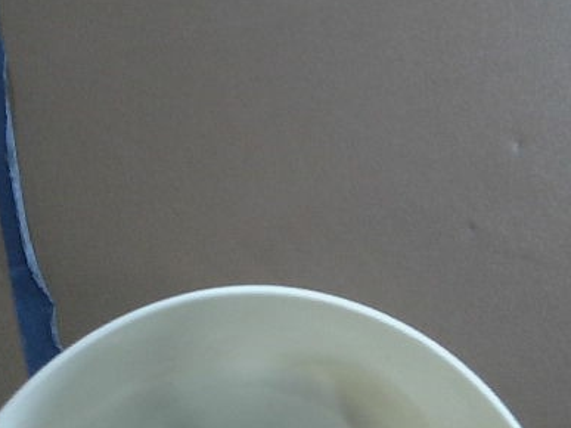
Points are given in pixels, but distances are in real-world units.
line length the point at [493, 83] to the point at [326, 93] = 5.2 centimetres.
the point at [278, 261] distance to camera = 19.4 centimetres.
the point at [319, 74] / the point at [509, 287] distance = 8.3 centimetres.
depth at the point at [509, 287] = 19.7 centimetres.
range to the point at [326, 282] = 19.4 centimetres.
